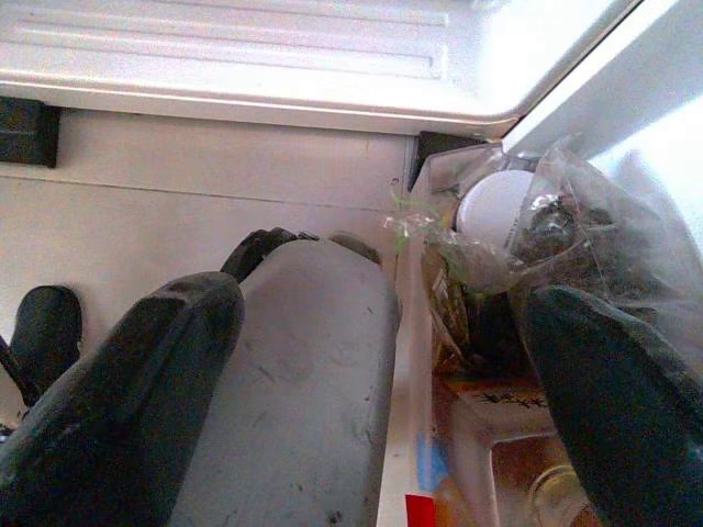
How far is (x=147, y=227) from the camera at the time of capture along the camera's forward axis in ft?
1.857

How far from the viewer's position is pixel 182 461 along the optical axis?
0.073 metres

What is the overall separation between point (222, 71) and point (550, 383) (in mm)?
470

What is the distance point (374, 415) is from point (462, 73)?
412 mm

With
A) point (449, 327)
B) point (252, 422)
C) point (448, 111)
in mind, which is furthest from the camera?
point (448, 111)

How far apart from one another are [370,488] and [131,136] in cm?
57.1

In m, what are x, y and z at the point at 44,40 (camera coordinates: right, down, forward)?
(-0.317, -0.225, 0.458)

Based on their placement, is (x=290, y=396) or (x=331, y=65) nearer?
(x=290, y=396)

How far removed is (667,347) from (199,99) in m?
0.518

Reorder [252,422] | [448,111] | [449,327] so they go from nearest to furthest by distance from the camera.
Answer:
[252,422], [449,327], [448,111]

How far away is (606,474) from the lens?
0.243 feet

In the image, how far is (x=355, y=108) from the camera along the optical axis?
1.586ft

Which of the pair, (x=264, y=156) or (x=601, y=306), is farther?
(x=264, y=156)

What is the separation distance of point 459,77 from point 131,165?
1.342 feet

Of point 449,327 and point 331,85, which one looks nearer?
point 449,327

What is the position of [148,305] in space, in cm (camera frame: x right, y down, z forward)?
(-3.3, 0.8, 7.3)

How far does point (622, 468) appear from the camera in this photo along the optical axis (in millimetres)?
71

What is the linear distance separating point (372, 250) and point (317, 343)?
1.451 ft

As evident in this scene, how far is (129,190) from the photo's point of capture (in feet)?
1.853

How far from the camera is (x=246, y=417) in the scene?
0.315ft

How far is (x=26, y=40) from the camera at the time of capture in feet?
1.503

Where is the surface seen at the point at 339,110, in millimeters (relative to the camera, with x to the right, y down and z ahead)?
(-14, -165, 495)

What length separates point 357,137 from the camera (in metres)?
0.535
